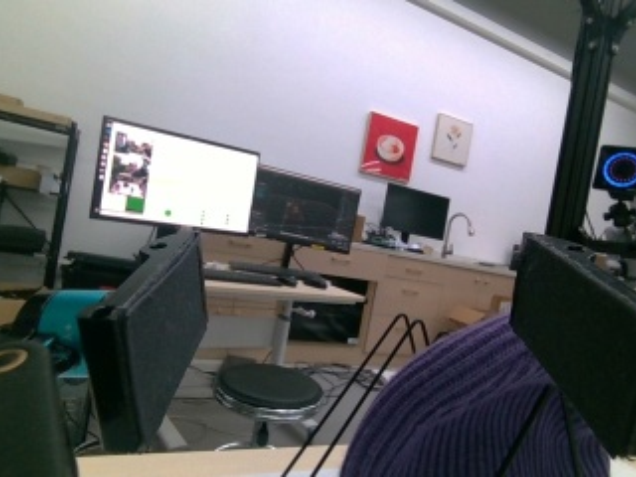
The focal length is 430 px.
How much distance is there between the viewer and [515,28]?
13.972 ft

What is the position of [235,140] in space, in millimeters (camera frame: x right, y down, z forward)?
(-623, -744, 3260)

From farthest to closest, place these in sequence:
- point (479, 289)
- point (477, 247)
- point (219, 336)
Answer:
1. point (477, 247)
2. point (479, 289)
3. point (219, 336)

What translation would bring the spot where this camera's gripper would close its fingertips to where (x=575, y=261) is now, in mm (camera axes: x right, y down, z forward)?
(40, -3, -31)

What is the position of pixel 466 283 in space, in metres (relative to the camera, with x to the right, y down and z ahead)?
(1.173, 0.354, 3.414)

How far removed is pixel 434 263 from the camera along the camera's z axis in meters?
3.285

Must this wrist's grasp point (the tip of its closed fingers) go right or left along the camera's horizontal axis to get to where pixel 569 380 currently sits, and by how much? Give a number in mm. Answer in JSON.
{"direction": "right", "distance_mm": 38}

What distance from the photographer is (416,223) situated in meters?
3.672

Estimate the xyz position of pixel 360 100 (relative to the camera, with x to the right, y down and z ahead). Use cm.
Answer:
(36.2, -117.1, 365.3)

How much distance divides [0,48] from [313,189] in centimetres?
219.6

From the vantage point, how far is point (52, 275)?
2.625 metres

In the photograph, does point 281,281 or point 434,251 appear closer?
point 281,281

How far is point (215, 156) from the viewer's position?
176.3 centimetres

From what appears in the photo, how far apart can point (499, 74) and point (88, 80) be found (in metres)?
3.648

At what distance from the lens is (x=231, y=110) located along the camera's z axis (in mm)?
3231

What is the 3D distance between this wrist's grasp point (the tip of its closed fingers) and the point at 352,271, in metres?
2.858

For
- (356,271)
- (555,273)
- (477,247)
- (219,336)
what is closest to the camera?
(555,273)

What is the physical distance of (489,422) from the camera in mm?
223

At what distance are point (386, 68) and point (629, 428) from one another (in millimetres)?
4006

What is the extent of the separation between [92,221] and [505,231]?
12.210 feet

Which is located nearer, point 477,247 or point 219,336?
point 219,336

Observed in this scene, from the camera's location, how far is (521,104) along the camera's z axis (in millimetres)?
4368

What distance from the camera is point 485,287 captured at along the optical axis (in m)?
3.497

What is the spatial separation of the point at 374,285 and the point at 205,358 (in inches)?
49.52

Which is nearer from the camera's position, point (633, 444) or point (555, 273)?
point (633, 444)

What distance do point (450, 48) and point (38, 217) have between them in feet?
12.026

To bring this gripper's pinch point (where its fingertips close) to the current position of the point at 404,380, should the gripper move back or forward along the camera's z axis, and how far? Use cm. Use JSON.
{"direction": "forward", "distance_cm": 9.3}
